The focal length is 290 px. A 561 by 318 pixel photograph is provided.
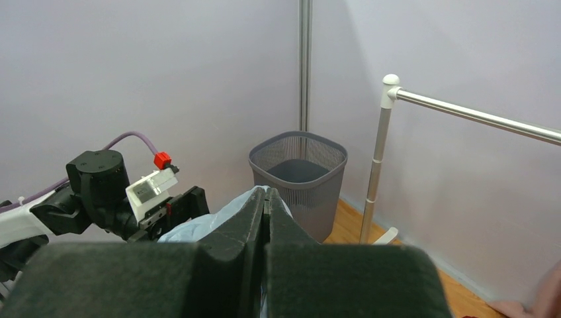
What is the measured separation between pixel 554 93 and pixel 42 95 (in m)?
1.04

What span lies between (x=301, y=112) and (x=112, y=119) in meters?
0.64

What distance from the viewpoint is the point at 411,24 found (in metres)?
0.67

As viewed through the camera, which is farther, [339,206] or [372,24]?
[339,206]

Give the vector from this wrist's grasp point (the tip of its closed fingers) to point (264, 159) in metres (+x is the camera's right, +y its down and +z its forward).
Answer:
(-0.036, -0.012, 0.732)

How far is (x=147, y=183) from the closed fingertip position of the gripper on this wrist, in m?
0.25

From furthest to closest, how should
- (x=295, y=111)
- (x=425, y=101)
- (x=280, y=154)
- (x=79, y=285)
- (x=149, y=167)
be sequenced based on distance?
(x=295, y=111) → (x=280, y=154) → (x=149, y=167) → (x=425, y=101) → (x=79, y=285)

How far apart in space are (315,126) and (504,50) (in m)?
0.63

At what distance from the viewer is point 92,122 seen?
27.73 inches

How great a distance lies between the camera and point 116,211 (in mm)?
398

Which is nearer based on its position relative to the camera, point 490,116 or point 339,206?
point 490,116

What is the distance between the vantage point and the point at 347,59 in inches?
33.94

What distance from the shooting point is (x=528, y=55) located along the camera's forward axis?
0.53 m

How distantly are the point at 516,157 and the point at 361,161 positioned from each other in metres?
0.43

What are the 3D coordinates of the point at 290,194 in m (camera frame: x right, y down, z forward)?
(0.031, 0.094, 0.726)

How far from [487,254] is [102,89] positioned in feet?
3.44

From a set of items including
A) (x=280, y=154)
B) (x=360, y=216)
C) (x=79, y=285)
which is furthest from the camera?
(x=360, y=216)

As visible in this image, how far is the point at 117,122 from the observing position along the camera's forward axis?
73.9 centimetres

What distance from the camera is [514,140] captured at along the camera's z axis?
58.9 cm

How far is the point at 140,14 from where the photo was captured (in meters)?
0.67

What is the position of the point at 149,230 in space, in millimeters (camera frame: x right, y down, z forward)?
(-170, 97, 377)

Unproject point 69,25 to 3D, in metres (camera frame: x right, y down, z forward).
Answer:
(-0.446, -0.282, 0.601)

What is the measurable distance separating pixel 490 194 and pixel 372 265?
0.80m

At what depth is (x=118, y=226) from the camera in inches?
15.65

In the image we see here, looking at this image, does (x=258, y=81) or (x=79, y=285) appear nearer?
(x=79, y=285)

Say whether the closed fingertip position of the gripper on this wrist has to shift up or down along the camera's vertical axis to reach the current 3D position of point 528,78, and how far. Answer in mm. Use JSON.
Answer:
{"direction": "up", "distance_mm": 170}

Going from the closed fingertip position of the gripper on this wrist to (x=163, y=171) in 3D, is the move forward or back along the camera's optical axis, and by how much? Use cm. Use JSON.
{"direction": "forward", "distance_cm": 21.7}
